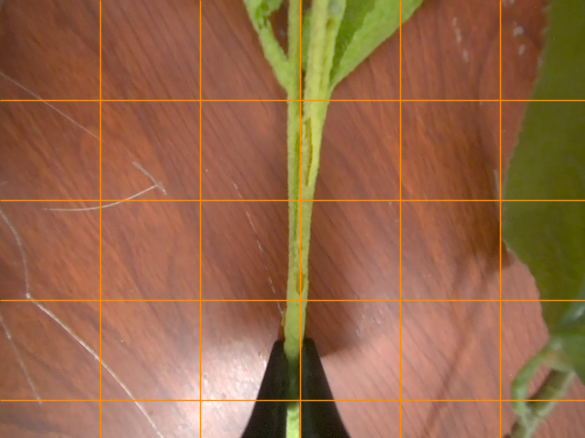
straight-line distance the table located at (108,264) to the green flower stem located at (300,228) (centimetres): 7.5
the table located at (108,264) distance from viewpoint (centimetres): 9.4
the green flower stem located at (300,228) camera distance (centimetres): 7.9
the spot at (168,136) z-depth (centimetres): 8.6
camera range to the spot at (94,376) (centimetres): 10.1
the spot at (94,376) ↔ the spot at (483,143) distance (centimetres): 17.2
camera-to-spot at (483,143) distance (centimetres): 8.6
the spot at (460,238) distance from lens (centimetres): 9.4
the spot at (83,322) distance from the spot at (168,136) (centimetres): 7.6
